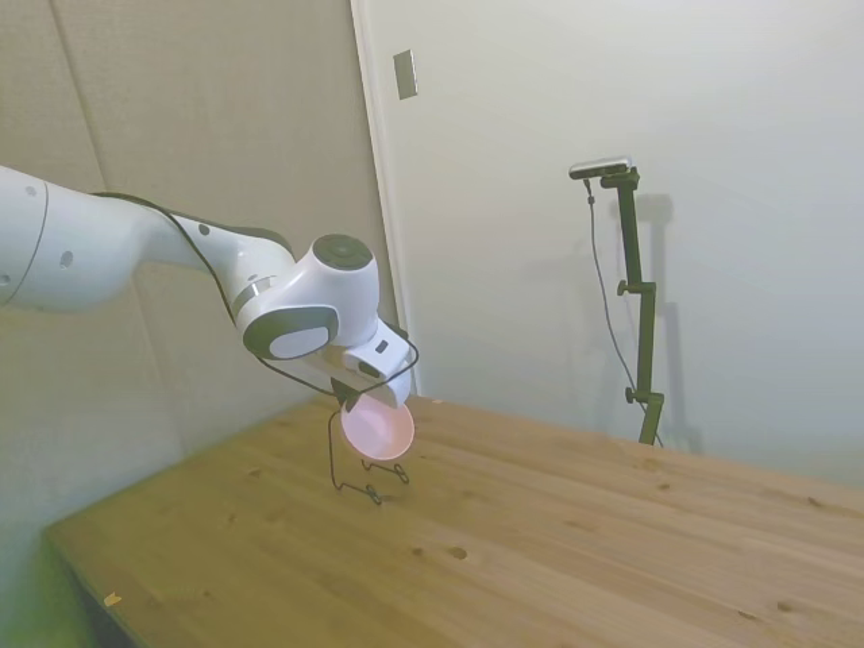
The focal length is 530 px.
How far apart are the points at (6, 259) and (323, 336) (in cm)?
30.6
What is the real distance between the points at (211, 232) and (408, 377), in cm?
31.8
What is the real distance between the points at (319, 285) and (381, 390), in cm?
21.5
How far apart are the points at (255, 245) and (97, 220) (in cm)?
20.9
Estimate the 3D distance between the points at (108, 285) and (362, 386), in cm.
38.1
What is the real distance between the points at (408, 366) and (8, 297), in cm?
45.3
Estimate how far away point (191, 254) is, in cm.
61.2
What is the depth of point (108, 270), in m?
0.455
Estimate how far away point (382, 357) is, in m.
0.708
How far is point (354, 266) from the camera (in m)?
0.603
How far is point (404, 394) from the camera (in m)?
0.761
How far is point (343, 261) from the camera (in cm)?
60.3
